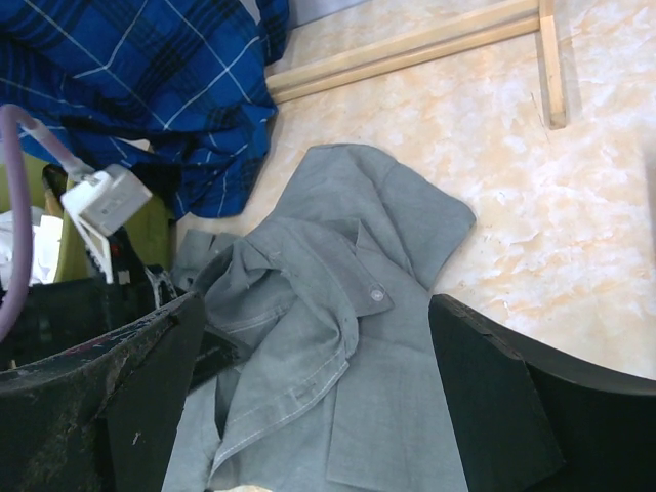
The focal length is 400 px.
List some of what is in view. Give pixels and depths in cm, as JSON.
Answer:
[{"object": "grey shirt", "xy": [338, 338], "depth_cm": 35.1}]

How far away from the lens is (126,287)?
26.8cm

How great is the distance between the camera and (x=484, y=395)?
10.2 centimetres

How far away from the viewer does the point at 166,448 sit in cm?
11.4

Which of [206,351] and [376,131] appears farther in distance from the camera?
[376,131]

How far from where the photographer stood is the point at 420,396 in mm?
331

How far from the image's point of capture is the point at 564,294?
33.1 centimetres

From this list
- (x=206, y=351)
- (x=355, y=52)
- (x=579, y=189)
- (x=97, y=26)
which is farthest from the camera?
(x=355, y=52)

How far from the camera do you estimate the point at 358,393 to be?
0.34 m

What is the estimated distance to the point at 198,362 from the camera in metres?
0.30

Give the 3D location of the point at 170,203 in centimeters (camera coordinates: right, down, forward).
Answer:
(-22.7, -6.7, 57.9)

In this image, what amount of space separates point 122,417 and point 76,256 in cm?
36.3

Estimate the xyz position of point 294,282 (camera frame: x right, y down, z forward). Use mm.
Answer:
(-31, 31, 377)

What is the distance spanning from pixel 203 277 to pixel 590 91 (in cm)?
43.8

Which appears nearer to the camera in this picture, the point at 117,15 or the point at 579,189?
the point at 579,189

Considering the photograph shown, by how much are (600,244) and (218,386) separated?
13.67 inches

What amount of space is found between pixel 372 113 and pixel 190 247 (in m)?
0.30

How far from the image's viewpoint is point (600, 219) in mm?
340
